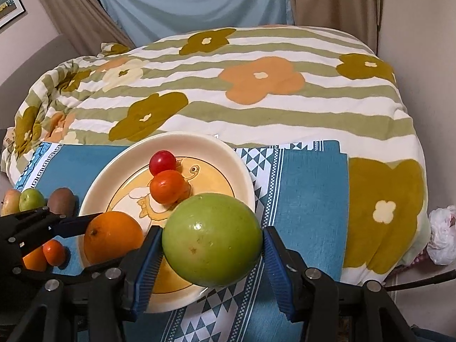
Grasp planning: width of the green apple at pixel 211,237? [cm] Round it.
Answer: 5 cm
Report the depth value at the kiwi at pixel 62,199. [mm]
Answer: 258 mm
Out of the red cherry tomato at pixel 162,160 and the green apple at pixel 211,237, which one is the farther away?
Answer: the red cherry tomato
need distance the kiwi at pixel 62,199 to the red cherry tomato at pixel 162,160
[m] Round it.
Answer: 0.17 m
